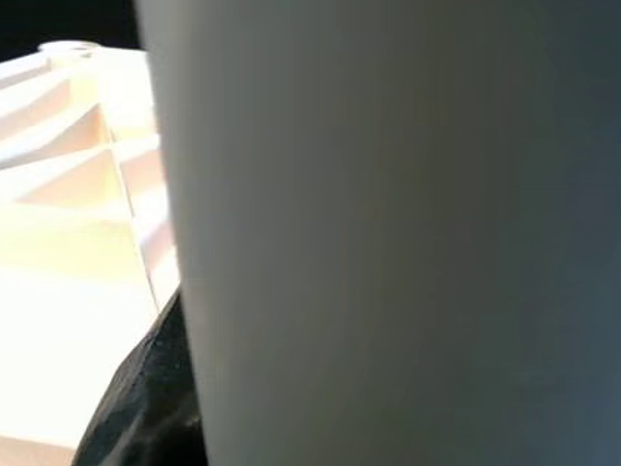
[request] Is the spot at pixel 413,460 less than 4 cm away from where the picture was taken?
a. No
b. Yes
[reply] a. No
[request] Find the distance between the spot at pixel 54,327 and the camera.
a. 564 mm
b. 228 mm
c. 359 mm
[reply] b. 228 mm
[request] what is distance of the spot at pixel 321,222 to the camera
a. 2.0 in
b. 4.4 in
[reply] a. 2.0 in
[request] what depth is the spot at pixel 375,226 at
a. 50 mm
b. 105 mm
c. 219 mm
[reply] a. 50 mm
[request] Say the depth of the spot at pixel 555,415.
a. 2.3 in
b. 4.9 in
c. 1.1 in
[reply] a. 2.3 in
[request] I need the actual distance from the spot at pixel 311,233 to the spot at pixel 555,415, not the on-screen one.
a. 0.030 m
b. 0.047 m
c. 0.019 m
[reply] a. 0.030 m
